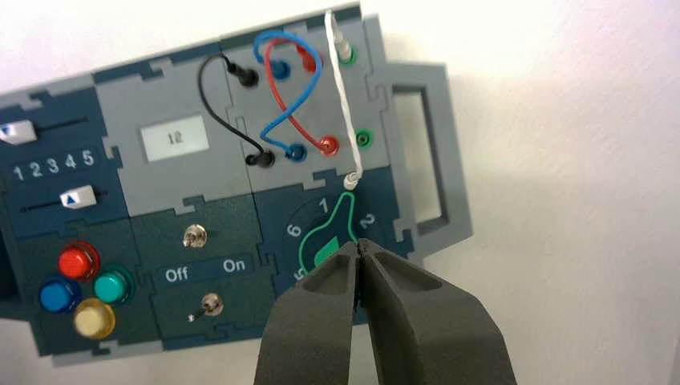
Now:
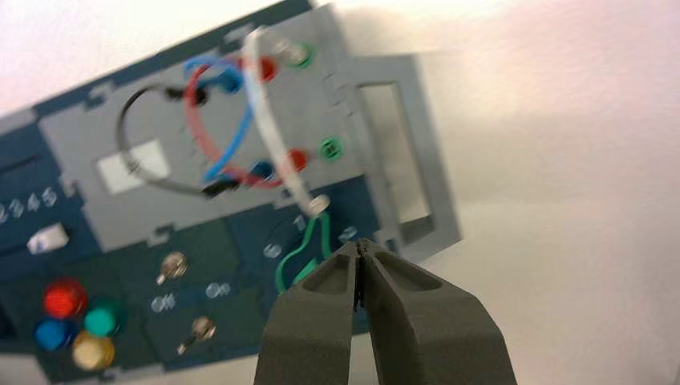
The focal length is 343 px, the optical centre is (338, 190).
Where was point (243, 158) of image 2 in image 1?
[281, 138]
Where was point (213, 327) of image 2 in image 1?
[222, 304]
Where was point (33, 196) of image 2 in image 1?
[69, 157]
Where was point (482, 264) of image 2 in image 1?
[481, 278]
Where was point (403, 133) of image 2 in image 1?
[419, 145]
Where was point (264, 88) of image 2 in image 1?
[309, 79]
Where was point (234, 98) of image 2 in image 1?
[281, 85]
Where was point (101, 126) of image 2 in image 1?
[154, 97]
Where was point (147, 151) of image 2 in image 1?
[191, 124]
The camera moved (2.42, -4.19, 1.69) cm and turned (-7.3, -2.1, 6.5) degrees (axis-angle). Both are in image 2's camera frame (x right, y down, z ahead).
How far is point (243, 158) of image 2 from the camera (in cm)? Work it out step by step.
Match in image 1: (281, 138)
Lens distortion: small
Without the rotation = (281, 138) rotated by (7.3, 2.1, -6.5) degrees = (284, 99)
Shift in y = 99 − 158 = -59 px
Pixels from centre = 99 − 190 = -91 px
Depth = (focal length × move down − pixels from centre × move ahead) ÷ shift = (343 × (-4.19) − (-91) × 1.69) ÷ (-59) = (-1437.17 − (-153.79)) ÷ (-59) = -1283.38 ÷ (-59) = 21.8 cm
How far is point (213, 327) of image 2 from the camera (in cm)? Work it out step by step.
Match in image 1: (222, 304)
Lens distortion: small
Without the rotation = (222, 304) rotated by (7.3, 2.1, -6.5) degrees = (250, 267)
Shift in y = 267 − 327 = -60 px
Pixels from centre = 267 − 190 = 77 px
Depth = (focal length × move down − pixels from centre × move ahead) ÷ shift = (343 × (-4.19) − 77 × 1.69) ÷ (-60) = (-1437.17 − 130.13) ÷ (-60) = -1567.3 ÷ (-60) = 26.1 cm
